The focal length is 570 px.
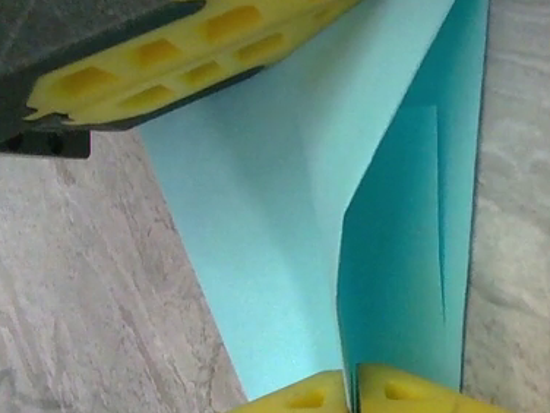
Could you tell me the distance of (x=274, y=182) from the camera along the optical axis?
123 millimetres

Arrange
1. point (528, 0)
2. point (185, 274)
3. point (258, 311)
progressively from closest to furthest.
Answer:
point (528, 0) < point (258, 311) < point (185, 274)

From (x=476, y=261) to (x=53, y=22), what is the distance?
6.7 cm

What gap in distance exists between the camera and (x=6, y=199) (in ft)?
1.02

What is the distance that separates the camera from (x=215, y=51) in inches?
3.82

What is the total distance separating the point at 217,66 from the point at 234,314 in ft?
0.19

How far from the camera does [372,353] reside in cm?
9.9

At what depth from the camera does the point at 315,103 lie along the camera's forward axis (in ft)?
0.36

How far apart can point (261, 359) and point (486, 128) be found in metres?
0.07

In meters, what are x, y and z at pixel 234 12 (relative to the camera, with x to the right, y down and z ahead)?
(-0.006, -0.030, 0.088)

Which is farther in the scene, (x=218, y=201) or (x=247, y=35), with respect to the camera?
(x=218, y=201)

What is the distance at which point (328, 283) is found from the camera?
11.0 cm

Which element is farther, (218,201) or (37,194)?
(37,194)

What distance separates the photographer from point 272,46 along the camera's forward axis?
108mm

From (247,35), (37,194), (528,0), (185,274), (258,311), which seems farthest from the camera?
(37,194)

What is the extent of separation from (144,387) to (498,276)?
13.1 centimetres

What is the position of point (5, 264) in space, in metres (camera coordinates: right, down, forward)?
(-0.138, 0.029, 0.316)

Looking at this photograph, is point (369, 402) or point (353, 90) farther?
point (353, 90)

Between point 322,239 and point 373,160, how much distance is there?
0.02 meters

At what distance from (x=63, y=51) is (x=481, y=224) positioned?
0.06m

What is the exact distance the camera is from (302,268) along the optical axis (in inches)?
4.63

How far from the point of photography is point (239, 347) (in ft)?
0.45

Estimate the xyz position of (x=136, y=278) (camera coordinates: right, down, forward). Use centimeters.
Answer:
(-4.2, 2.2, 18.3)
